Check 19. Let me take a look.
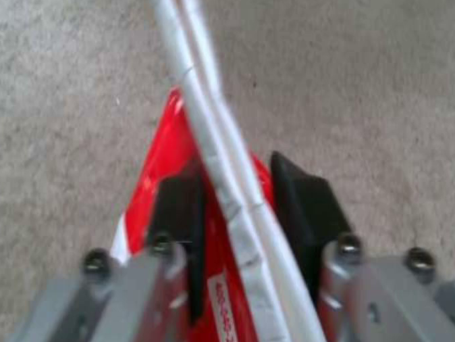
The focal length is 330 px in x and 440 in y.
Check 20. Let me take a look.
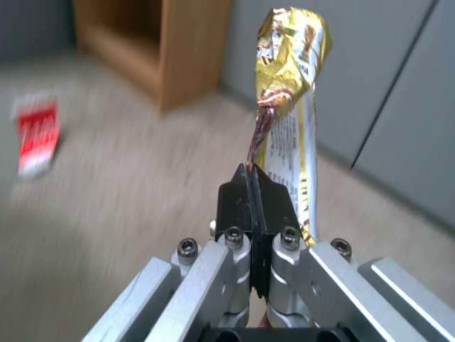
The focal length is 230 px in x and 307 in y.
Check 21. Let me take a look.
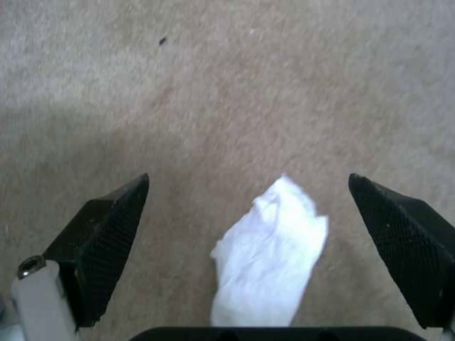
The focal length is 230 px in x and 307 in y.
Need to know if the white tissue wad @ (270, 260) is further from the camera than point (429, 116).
no

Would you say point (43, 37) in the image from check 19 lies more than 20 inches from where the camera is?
no

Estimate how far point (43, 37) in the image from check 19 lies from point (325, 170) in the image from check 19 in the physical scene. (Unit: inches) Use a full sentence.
Point (325, 170) in the image from check 19 and point (43, 37) in the image from check 19 are 7.3 inches apart.

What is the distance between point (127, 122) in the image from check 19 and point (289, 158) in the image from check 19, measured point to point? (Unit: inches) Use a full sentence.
distance from point (127, 122) in the image from check 19 to point (289, 158) in the image from check 19 is roughly 3.7 inches

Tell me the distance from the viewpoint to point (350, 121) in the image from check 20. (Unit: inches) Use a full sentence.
The camera sees point (350, 121) in the image from check 20 at a depth of 29.2 inches.

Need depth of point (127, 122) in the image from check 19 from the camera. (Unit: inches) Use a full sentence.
The z-distance from the camera to point (127, 122) in the image from check 19 is 7.4 inches.

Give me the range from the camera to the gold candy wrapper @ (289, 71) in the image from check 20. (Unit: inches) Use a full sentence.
In camera coordinates, the gold candy wrapper @ (289, 71) in the image from check 20 has a depth of 5.4 inches.

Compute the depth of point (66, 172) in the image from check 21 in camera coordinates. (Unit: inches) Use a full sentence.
The range from the camera to point (66, 172) in the image from check 21 is 8.8 inches.

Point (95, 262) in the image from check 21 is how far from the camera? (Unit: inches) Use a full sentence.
The z-distance from the camera to point (95, 262) in the image from check 21 is 3.0 inches.

